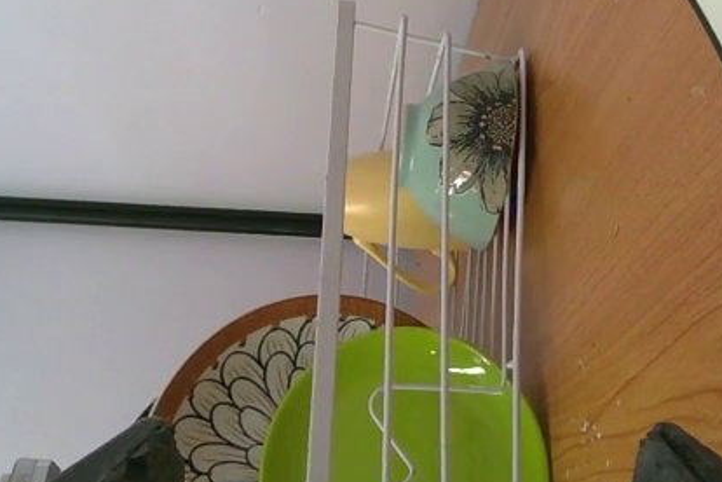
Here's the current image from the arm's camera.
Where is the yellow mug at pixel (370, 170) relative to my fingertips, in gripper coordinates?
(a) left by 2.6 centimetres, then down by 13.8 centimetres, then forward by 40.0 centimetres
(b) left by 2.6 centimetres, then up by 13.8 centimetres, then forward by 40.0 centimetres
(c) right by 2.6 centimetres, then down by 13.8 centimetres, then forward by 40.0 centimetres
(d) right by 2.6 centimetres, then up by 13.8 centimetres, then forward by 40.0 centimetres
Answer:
(a) left by 2.6 centimetres, then down by 13.8 centimetres, then forward by 40.0 centimetres
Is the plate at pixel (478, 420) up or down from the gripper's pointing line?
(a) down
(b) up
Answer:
(a) down
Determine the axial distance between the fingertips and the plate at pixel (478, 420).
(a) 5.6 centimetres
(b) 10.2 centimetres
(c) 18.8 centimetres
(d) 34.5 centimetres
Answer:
(c) 18.8 centimetres
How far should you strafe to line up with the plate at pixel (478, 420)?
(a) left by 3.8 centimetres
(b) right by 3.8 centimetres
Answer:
(b) right by 3.8 centimetres
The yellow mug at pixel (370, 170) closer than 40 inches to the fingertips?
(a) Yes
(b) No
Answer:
(a) Yes
